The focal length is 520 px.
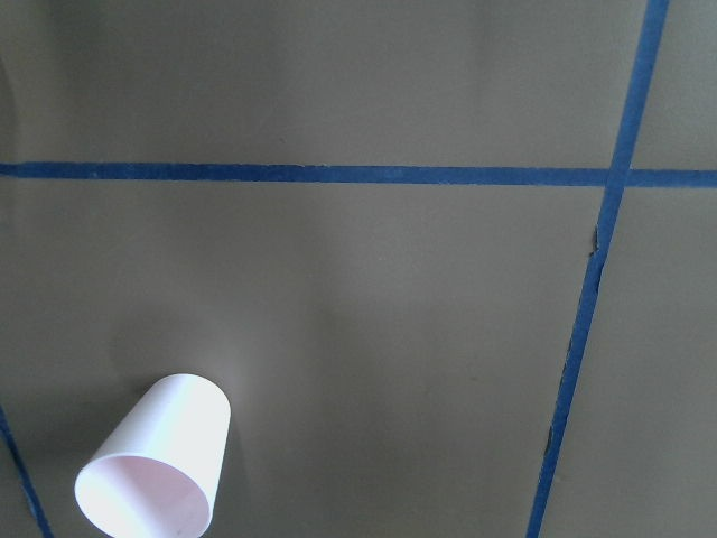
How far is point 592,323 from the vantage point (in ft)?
1.056

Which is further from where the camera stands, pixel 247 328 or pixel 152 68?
pixel 247 328

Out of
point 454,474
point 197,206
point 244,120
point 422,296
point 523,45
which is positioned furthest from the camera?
point 454,474

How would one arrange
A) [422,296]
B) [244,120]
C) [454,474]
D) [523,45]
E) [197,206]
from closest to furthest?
[523,45], [244,120], [197,206], [422,296], [454,474]

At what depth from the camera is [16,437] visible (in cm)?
38.4

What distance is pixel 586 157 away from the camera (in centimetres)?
27.5

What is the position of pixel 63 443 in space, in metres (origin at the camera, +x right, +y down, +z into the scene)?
(-0.222, 0.131, 0.386)

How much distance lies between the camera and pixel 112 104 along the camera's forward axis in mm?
272

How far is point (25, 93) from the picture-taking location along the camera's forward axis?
270 millimetres

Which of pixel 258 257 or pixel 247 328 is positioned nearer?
pixel 258 257

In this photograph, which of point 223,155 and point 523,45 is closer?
point 523,45

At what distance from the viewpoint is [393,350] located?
0.337 meters

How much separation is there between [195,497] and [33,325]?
6.14 inches

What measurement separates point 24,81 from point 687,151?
1.143 feet

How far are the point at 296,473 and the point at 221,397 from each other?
0.090 m

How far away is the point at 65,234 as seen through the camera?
0.308 meters

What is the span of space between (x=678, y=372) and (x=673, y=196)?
0.125 meters

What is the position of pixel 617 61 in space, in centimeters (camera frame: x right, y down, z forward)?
(12.6, -10.1, 25.3)

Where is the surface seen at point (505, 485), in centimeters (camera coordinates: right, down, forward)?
(10.9, 16.4, 38.8)

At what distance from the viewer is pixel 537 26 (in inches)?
9.76

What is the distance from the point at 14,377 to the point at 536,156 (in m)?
0.370

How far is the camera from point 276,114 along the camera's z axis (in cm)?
27.1

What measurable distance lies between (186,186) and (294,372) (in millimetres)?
140
